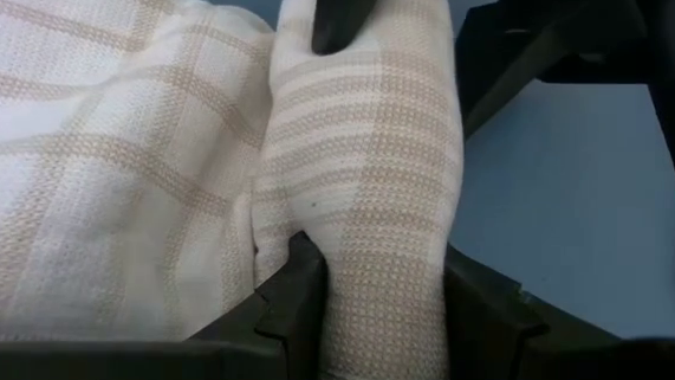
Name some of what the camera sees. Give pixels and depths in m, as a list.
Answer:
- flat strip (96,159): 0.093 m

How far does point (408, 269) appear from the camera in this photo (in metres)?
0.088

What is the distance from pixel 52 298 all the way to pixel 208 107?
0.205ft

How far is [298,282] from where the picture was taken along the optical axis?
0.077 meters

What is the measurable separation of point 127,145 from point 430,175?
78mm

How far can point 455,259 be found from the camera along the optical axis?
9.1cm

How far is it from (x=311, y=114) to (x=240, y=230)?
0.040 meters

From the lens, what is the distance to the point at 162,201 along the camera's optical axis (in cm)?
10.4

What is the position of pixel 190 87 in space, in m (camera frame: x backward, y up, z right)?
(-0.111, 0.030, -0.042)

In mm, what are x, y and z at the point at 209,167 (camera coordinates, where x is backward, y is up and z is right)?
(-115, 7, -38)

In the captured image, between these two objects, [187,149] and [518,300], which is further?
[187,149]

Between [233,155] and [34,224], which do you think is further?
[233,155]

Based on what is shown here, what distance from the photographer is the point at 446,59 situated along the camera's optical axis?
0.111m

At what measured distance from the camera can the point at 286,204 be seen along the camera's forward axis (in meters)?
0.104

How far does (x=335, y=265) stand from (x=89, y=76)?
91mm

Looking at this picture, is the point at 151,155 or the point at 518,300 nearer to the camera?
the point at 518,300

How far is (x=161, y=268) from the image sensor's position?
4.05 inches

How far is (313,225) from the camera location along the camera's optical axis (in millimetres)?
97
